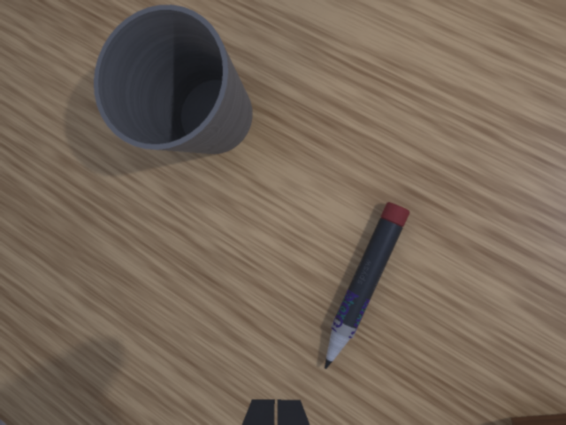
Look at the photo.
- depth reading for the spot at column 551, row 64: 0.30 m
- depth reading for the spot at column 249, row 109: 0.33 m
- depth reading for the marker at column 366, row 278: 0.31 m
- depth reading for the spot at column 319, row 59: 0.34 m
